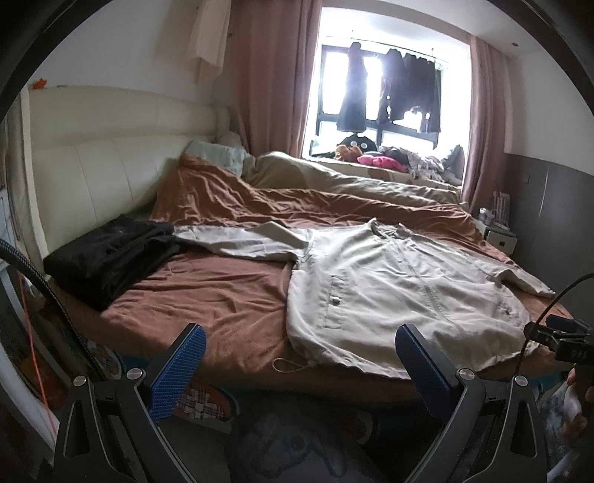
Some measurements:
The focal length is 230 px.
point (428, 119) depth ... 176 centimeters
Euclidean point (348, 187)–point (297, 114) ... 86 centimeters
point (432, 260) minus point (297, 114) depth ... -95 centimeters
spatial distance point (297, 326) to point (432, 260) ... 55 centimeters
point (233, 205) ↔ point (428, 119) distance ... 218 centimeters
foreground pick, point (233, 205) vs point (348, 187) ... point (233, 205)
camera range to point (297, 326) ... 32 centimeters
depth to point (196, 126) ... 126 centimeters
